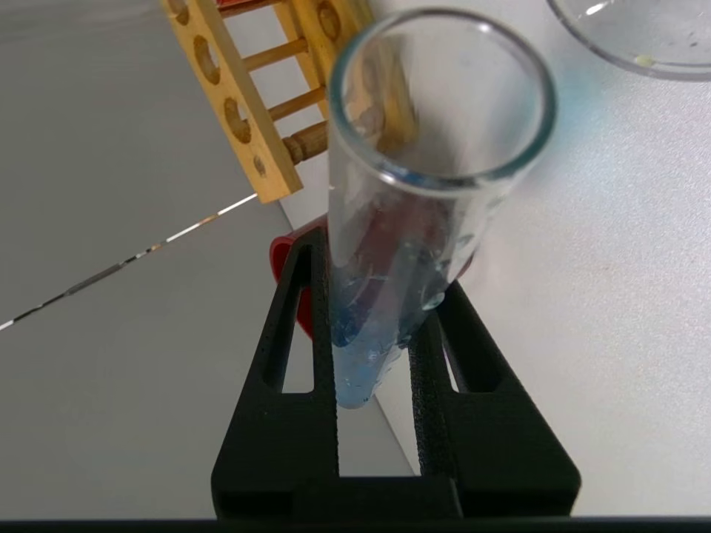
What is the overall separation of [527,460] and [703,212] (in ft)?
0.495

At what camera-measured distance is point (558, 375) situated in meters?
0.279

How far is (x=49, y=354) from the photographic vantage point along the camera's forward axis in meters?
0.362

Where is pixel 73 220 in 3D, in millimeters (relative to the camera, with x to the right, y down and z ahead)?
(-227, -37, 367)

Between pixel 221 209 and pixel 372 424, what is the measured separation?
0.286 meters

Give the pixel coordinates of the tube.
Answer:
[417,185]

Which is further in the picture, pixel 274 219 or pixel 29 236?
pixel 274 219

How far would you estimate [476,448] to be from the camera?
7.3 cm

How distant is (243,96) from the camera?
0.678 ft

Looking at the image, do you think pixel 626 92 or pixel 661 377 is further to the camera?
pixel 661 377

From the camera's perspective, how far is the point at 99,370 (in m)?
0.383

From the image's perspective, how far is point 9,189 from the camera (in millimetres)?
344

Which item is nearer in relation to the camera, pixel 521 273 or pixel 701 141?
pixel 701 141

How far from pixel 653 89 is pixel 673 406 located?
0.477ft

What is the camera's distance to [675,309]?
8.03 inches

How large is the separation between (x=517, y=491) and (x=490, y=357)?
0.087 ft

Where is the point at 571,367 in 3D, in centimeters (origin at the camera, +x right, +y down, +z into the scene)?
(11.7, 5.5, 26.9)

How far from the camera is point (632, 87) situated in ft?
0.564
